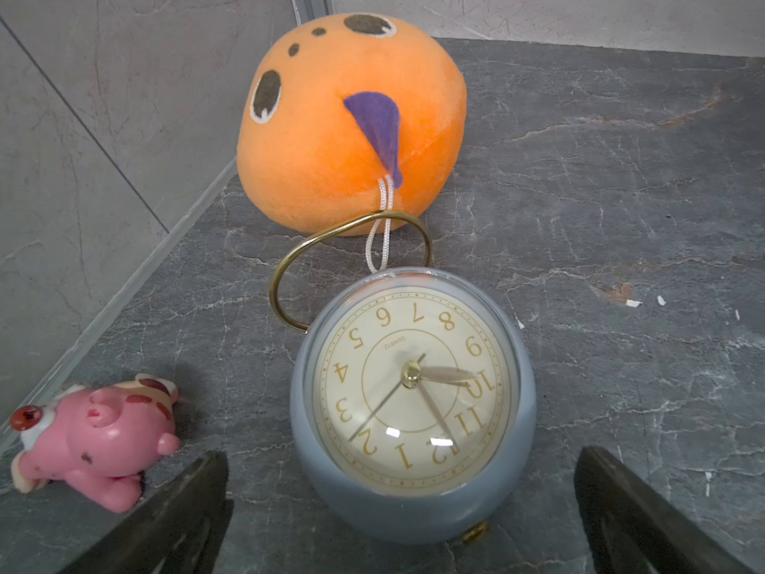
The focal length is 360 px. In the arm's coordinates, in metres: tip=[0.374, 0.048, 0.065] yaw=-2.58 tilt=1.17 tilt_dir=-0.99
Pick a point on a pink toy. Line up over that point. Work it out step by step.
Pink toy: at (98, 446)
Going straight down, the gripper lands at: (405, 485)
Gap right in the picture ≈ -0.112 m
Gap up in the picture ≈ 0.017 m
Picture right, in the arm's axes = (cos(yaw), sin(yaw)) = (cos(-2.58), sin(-2.58)) = (-0.846, -0.533)
Picture up, in the arm's axes = (-sin(yaw), cos(yaw)) = (0.533, -0.846)
Move = gap right × picture right + gap up × picture up = -0.112 × (-0.846, -0.533) + 0.017 × (0.533, -0.846) = (0.104, 0.045) m
New position = tip + move = (0.374, 0.048) + (0.104, 0.045) = (0.478, 0.093) m
Distance to move = √(0.104² + 0.045²) = 0.113 m
Lined up to begin with (within 0.02 m)? 0.113 ≥ 0.02, so no
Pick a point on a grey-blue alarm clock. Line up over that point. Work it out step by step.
Grey-blue alarm clock: at (414, 401)
Going straight down, the gripper lands at: (405, 485)
Gap right in the picture ≈ 0.004 m
Gap up in the picture ≈ 0.023 m
Picture right, in the arm's axes = (cos(yaw), sin(yaw)) = (cos(-2.58), sin(-2.58)) = (-0.846, -0.533)
Picture up, in the arm's axes = (-sin(yaw), cos(yaw)) = (0.533, -0.846)
Move = gap right × picture right + gap up × picture up = 0.004 × (-0.846, -0.533) + 0.023 × (0.533, -0.846) = (0.009, -0.022) m
New position = tip + move = (0.374, 0.048) + (0.009, -0.022) = (0.383, 0.026) m
Distance to move = √(0.009² + (-0.022)²) = 0.024 m
Lined up to begin with (within 0.02 m)? 0.024 ≥ 0.02, so no
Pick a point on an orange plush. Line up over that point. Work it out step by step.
Orange plush: at (353, 121)
Going straight down, the gripper lands at: (405, 485)
Gap right in the picture ≈ -0.017 m
Gap up in the picture ≈ 0.115 m
Picture right, in the arm's axes = (cos(yaw), sin(yaw)) = (cos(-2.58), sin(-2.58)) = (-0.846, -0.533)
Picture up, in the arm's axes = (-sin(yaw), cos(yaw)) = (0.533, -0.846)
Move = gap right × picture right + gap up × picture up = -0.017 × (-0.846, -0.533) + 0.115 × (0.533, -0.846) = (0.076, -0.088) m
New position = tip + move = (0.374, 0.048) + (0.076, -0.088) = (0.450, -0.040) m
Distance to move = √(0.076² + (-0.088)²) = 0.116 m
Lined up to begin with (within 0.02 m)? 0.116 ≥ 0.02, so no
